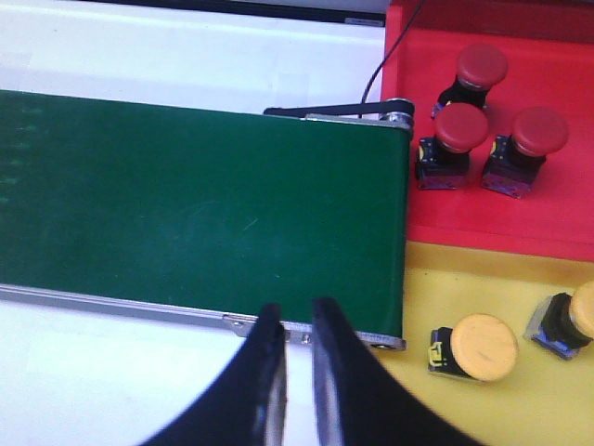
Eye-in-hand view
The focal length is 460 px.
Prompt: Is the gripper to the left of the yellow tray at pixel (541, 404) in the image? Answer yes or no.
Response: Yes

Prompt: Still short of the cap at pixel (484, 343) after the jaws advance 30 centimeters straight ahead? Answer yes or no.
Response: No

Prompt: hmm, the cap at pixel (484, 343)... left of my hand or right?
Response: Right

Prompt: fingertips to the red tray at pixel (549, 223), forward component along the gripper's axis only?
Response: 250 millimeters

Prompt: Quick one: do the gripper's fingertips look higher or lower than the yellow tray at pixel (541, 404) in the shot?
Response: Higher

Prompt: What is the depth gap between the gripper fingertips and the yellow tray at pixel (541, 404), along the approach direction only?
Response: 156 millimeters

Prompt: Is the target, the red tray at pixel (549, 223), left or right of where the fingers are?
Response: Right

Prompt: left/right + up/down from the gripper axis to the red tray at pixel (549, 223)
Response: 202 millimeters to the right / 68 millimeters down

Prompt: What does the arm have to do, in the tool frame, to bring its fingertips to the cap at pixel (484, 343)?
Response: 106 millimeters to the right / 93 millimeters down / 125 millimeters forward

